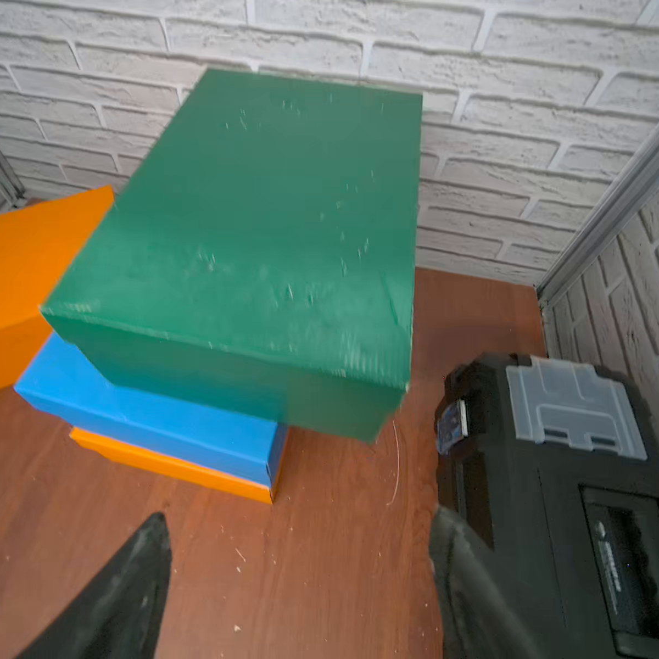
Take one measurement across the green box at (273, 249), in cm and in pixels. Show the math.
Actual size ~ 24.3 cm
Endpoints: (100, 225), (413, 270)
Apparent size = sqrt((413 - 100)**2 + (270 - 225)**2) = 316 px
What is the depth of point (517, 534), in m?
0.345
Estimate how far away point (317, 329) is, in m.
0.245
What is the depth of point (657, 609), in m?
0.316
